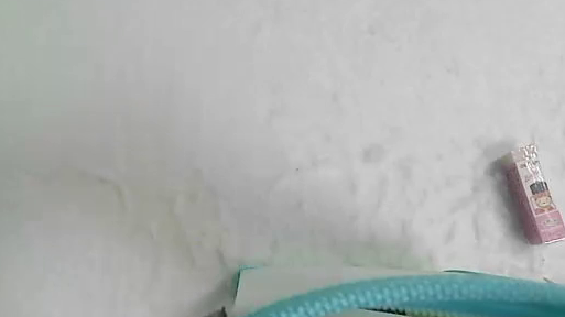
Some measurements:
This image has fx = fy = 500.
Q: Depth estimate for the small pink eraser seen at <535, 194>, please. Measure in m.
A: 0.300
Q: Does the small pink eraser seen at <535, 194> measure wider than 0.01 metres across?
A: yes
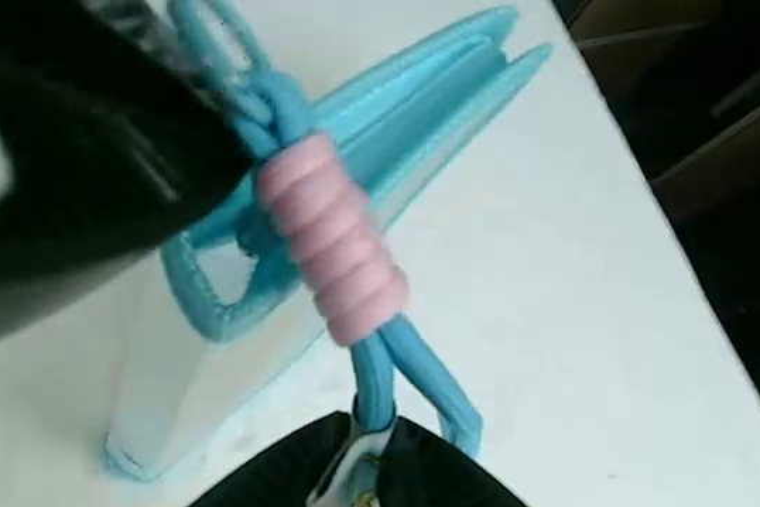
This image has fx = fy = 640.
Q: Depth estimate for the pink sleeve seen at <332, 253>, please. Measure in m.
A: 0.114
